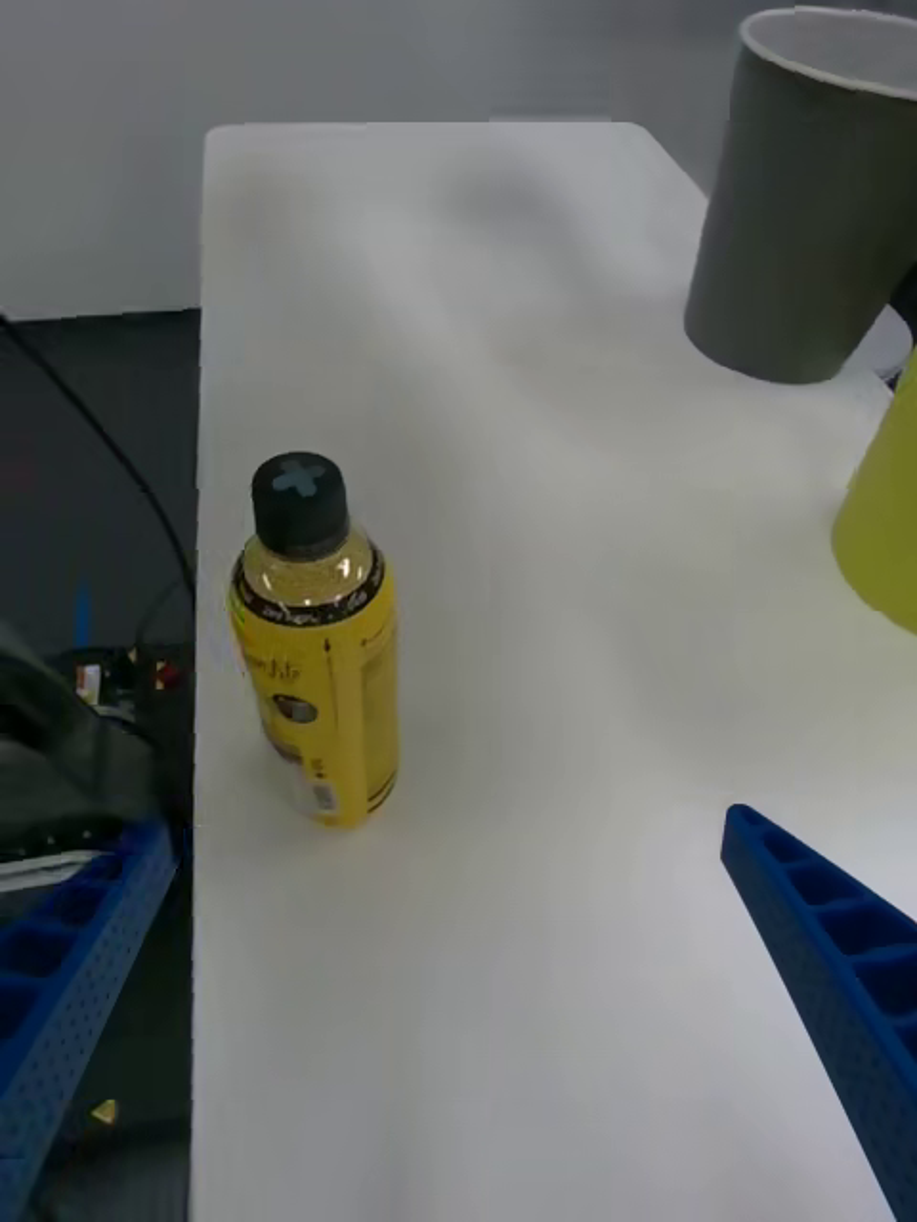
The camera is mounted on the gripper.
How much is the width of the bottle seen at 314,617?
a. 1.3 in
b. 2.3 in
b
